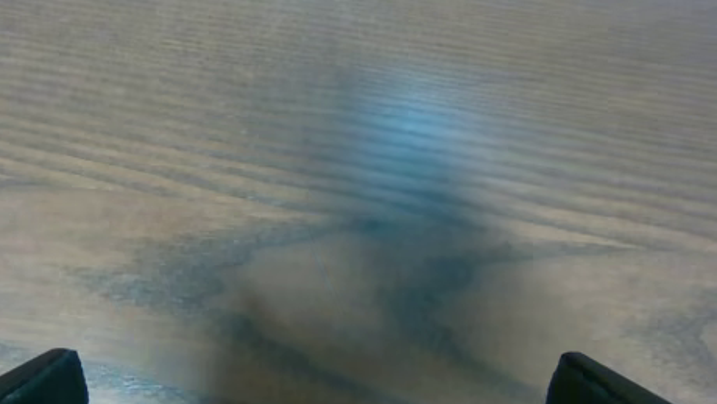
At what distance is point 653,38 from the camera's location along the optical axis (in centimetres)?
27.9

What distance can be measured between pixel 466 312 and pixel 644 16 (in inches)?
7.80

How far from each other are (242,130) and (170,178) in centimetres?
3.8

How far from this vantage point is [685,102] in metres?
0.27

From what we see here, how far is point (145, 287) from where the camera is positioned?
0.627 ft

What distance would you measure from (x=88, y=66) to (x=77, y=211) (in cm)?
7.4

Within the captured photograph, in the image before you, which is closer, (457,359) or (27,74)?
(457,359)

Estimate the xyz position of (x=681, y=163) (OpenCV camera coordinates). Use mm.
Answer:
(150, -18, 250)

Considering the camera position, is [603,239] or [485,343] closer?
[485,343]

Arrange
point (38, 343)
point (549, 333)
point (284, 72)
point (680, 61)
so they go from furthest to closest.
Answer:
point (680, 61)
point (284, 72)
point (549, 333)
point (38, 343)

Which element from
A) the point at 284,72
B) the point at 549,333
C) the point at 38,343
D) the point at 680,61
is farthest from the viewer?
the point at 680,61

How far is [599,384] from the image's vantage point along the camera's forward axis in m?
0.08

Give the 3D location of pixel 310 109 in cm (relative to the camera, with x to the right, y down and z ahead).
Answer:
(-2.2, -4.2, 23.3)

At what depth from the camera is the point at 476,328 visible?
204 mm

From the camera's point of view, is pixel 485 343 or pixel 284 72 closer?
pixel 485 343

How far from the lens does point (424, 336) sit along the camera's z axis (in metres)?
0.20

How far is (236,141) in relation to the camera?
0.22 meters

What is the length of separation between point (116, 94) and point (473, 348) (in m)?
0.19

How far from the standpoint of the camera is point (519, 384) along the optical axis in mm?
199

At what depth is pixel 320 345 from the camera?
193mm

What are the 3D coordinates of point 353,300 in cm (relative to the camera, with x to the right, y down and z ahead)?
(-0.3, 3.9, 20.1)

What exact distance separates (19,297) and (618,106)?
279 millimetres

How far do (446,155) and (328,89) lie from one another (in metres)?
0.06
